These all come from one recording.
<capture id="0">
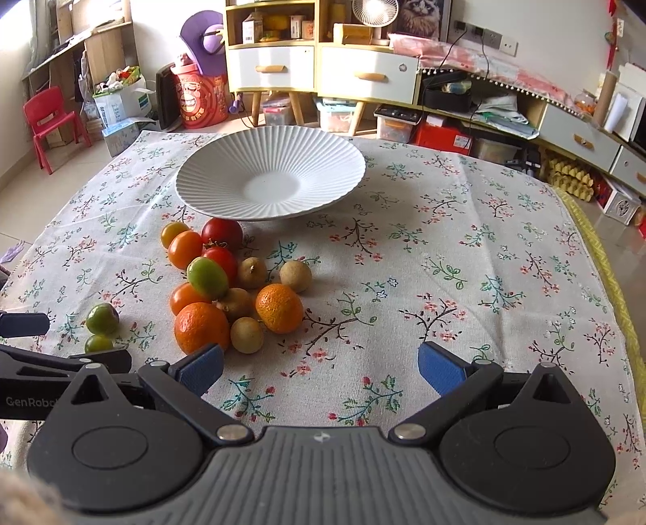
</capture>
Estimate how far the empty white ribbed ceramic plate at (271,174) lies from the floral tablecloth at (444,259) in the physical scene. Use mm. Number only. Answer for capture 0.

228

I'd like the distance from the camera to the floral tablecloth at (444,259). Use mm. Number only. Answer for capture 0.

272

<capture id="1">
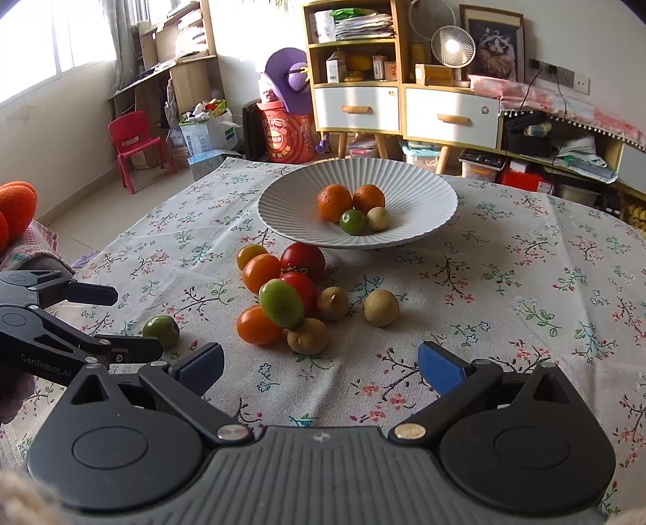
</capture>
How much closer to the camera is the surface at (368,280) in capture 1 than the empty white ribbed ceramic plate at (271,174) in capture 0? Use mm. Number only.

100

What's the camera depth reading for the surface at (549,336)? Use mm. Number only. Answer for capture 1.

180

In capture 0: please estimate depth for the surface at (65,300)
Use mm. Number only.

237

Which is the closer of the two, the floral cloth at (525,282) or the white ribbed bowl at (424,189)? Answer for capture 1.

floral cloth

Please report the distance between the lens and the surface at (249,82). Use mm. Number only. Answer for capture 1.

1477

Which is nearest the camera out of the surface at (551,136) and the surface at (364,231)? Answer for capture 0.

surface at (364,231)

